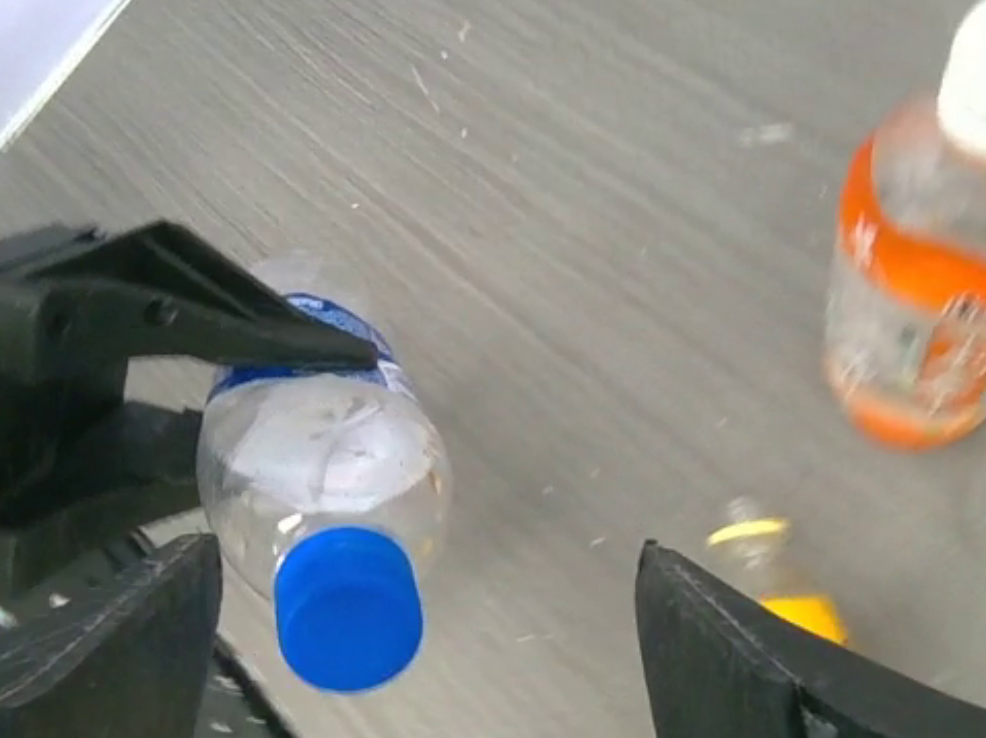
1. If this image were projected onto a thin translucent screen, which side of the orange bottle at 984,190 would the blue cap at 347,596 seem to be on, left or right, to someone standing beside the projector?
left
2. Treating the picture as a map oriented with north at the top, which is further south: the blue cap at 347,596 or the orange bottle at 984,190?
the blue cap
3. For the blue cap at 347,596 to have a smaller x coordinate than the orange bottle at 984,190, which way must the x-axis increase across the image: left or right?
right
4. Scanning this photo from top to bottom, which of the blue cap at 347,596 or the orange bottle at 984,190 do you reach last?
the blue cap
